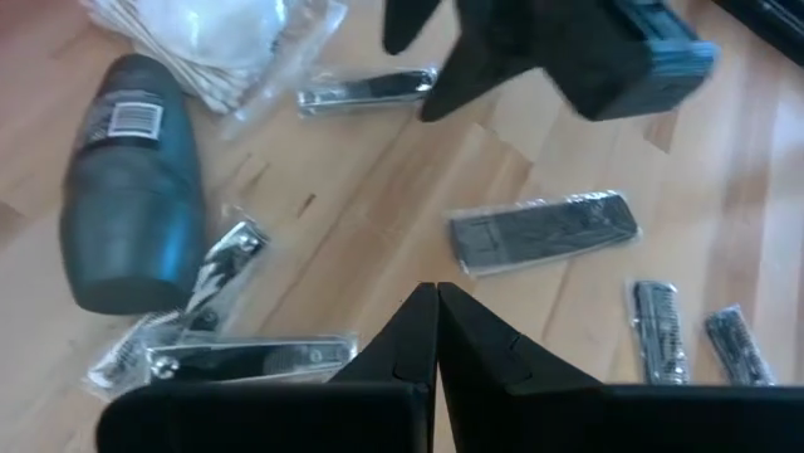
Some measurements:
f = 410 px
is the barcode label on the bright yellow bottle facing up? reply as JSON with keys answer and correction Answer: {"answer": "yes", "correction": "the bottle is dark grey, not bright yellow"}
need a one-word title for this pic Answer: Toiletries
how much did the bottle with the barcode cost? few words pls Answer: can't tell from the photo
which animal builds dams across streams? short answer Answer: the beaver
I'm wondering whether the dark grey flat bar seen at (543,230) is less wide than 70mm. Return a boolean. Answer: true
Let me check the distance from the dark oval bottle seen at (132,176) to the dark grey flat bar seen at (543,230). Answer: approx. 200mm
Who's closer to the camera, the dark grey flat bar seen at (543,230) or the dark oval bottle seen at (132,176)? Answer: the dark oval bottle
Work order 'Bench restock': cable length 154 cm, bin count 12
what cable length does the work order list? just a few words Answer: 154 cm
